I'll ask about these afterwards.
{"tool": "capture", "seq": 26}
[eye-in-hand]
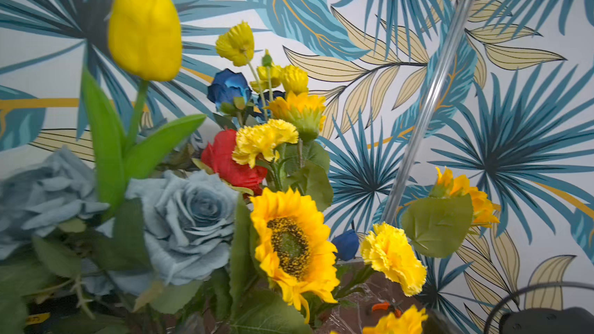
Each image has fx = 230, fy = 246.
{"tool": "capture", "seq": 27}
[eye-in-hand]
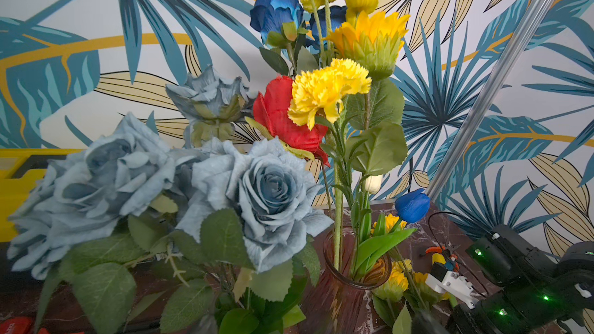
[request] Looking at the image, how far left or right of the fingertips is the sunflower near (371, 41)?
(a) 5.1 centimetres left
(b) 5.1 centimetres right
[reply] b
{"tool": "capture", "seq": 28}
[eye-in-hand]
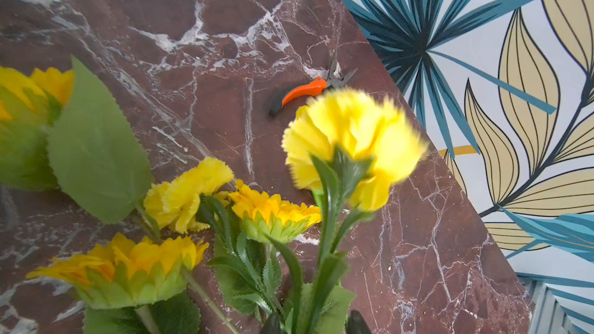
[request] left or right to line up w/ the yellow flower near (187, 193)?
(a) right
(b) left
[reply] b
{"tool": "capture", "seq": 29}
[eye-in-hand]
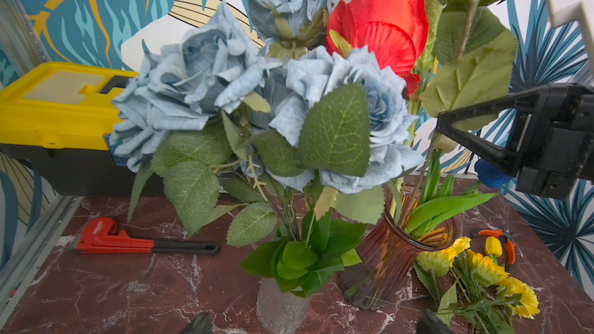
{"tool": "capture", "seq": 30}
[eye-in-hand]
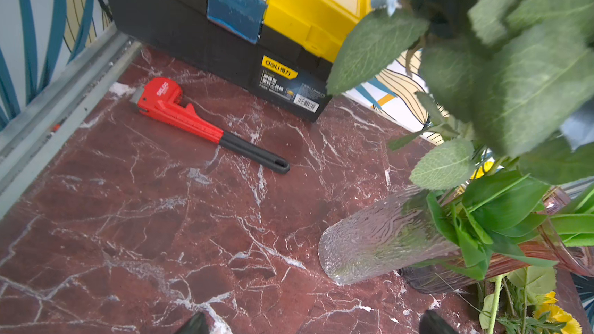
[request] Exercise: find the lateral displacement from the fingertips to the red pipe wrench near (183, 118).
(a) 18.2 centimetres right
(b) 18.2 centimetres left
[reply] b
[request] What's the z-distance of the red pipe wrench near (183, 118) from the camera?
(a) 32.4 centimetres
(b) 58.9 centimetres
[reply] a
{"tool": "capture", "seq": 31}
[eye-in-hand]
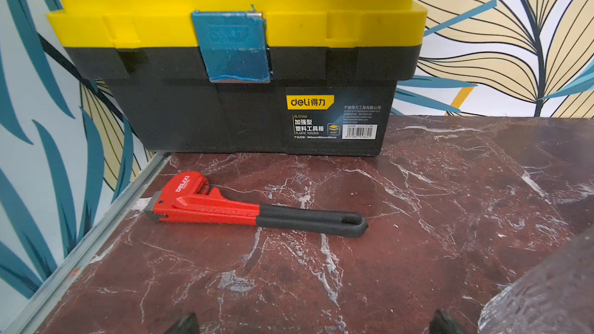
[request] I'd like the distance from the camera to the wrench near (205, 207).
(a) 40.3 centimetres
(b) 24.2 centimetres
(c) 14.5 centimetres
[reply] b
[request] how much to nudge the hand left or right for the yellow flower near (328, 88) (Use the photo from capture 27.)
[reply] 1.0 centimetres right
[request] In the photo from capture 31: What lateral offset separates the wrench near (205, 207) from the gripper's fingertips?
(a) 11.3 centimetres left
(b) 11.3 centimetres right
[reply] a
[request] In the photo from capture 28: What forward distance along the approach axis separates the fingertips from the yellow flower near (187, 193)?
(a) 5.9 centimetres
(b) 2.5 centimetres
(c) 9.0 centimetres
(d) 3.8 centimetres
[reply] c
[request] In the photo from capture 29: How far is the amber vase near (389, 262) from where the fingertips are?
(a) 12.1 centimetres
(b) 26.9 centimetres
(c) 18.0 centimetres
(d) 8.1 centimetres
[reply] b
